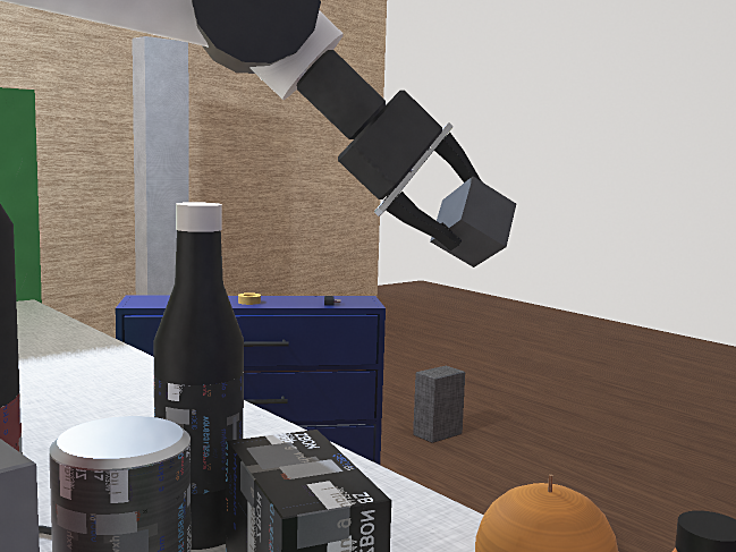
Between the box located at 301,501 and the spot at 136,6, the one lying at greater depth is the spot at 136,6.
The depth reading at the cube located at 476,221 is 69.4 cm.
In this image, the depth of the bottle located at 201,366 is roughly 52.9 cm.
